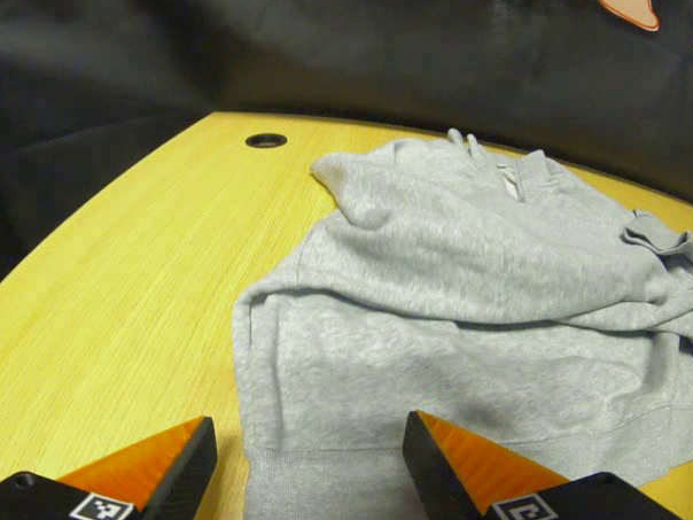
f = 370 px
The vector from the grey sweatshirt @ (473, 333) to the yellow wooden table @ (118, 311) has a length of 225 millimeters.
From the lens, the grey sweatshirt @ (473, 333) is about 208 millimeters away.
The distance between the camera and the yellow wooden table @ (118, 311) comes out to 204 millimeters.
